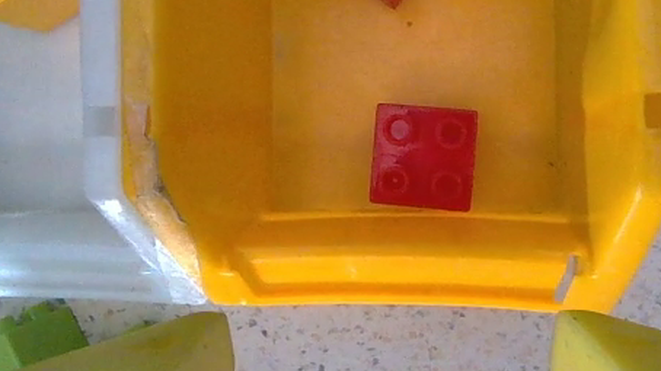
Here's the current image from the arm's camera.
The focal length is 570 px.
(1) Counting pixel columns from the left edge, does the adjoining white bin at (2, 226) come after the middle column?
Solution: no
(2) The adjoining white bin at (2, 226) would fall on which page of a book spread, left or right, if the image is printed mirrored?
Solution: right
